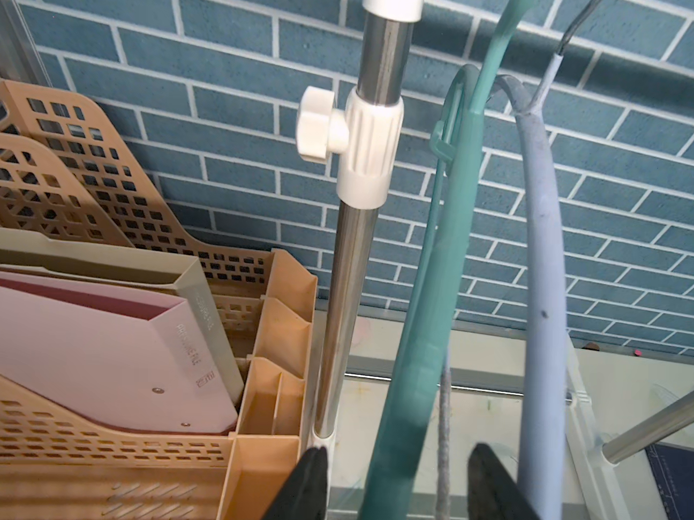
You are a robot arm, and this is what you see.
is the gripper right of the pink folder
(yes/no)
yes

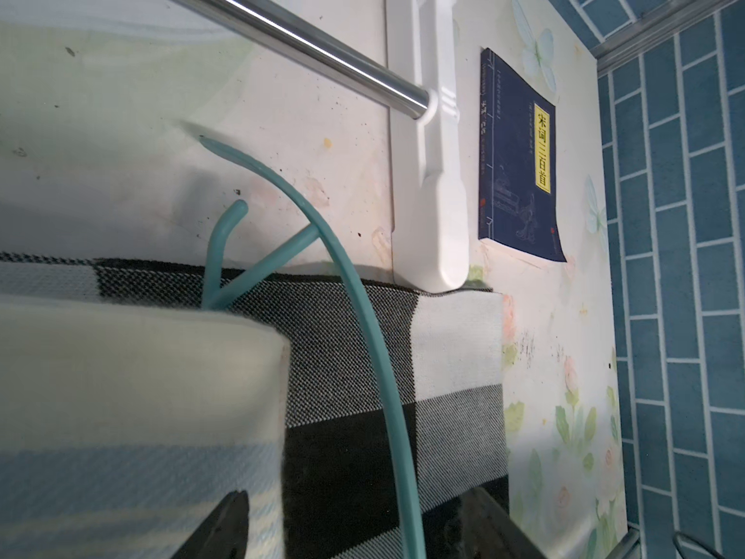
is the gripper right of the blue book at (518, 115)
(yes/no)
no

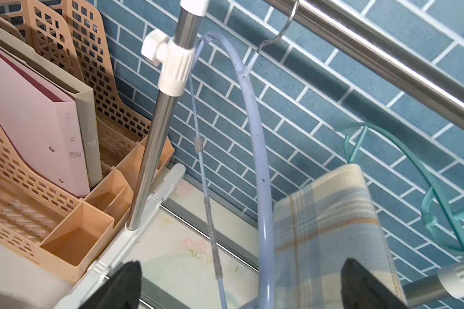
is the gripper right of the pink folder
(yes/no)
yes

